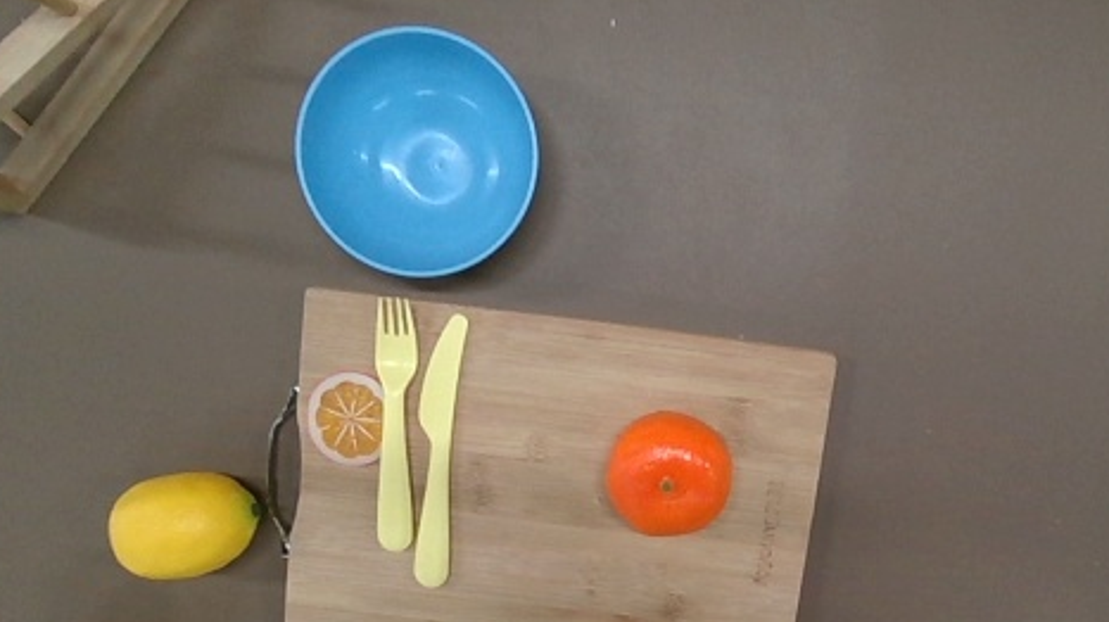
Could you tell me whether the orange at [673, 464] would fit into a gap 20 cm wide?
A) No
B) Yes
B
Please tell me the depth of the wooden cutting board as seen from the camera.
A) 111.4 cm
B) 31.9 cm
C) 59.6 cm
C
